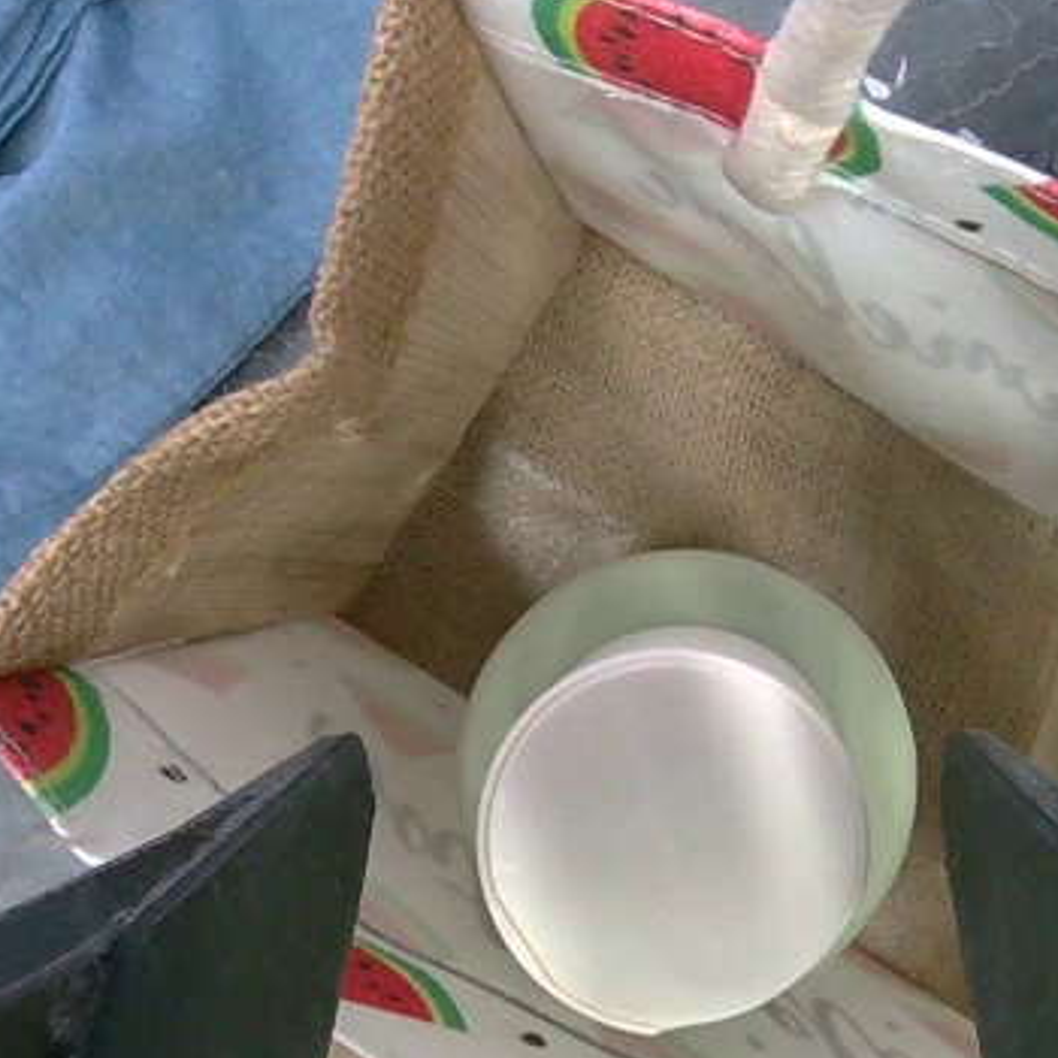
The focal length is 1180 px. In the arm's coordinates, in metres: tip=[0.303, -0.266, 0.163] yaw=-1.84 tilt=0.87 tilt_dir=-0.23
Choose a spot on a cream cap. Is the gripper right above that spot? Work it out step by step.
Cream cap: pixel (666, 817)
Spot straight below the gripper: (650, 760)
Error right in the image: about 0.002 m
Error up in the image: about -0.005 m
Image right, in the arm's axes = (cos(yaw), sin(yaw)) = (cos(-1.84), sin(-1.84)) = (-0.266, -0.964)
Image up, in the arm's axes = (-sin(yaw), cos(yaw)) = (0.964, -0.266)
Move = error right * image right + error up * image up = 0.002 * (-0.266, -0.964) + (-0.005) * (0.964, -0.266) = (-0.005, -0.001) m
Target = tip + move = (0.303, -0.266) + (-0.005, -0.001) = (0.298, -0.267) m
Distance to move = sqrt((-0.005)^2 + (-0.001)^2) = 0.005 m
Lined up (within 0.02 m)? 0.005 < 0.02, so yes
